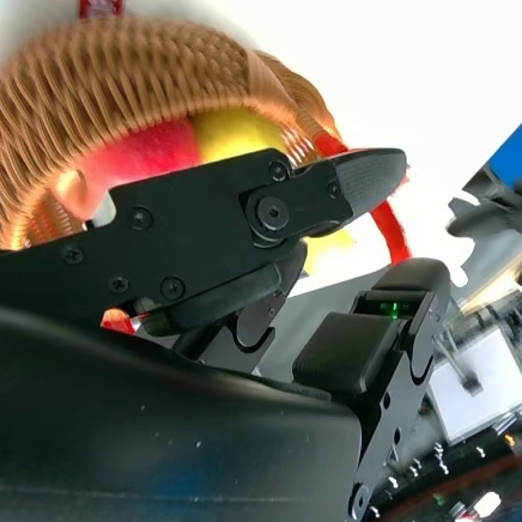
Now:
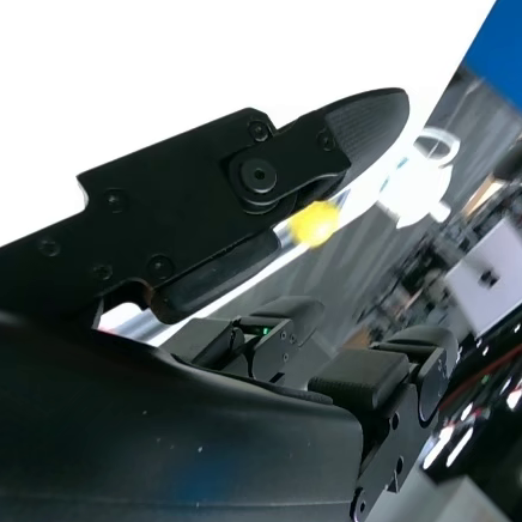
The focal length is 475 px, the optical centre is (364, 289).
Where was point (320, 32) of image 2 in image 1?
[388, 51]
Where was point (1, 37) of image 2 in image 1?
out of view
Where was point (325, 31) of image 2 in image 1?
[392, 52]
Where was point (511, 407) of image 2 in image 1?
out of view
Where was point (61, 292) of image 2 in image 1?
on the gripper
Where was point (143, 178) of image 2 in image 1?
on the gripper
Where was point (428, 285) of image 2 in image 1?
hidden
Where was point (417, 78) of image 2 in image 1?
[457, 147]
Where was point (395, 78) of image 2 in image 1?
[439, 138]
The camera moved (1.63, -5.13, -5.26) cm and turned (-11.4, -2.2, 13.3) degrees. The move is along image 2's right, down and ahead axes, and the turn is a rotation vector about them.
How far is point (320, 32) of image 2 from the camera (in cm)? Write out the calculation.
Same point in image 1: (388, 51)
Lens distortion: small
Corrected for the turn = (388, 51) rotated by (11.4, 2.2, -13.3) degrees = (336, -83)
Shift in y = -83 - 32 = -115 px
Pixels from centre = -83 - 289 = -372 px
Depth = (focal length · move down - pixels from centre · move ahead) / shift = (475 · (-5.13) - (-372) · (-5.26)) / (-115) = (-2436.75 - 1956.72) / (-115) = -4393.47 / (-115) = 38.2 cm
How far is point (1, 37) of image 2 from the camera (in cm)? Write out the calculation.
Same point in image 1: out of view, so can't triangulate
Depth ≈ 20.5 cm
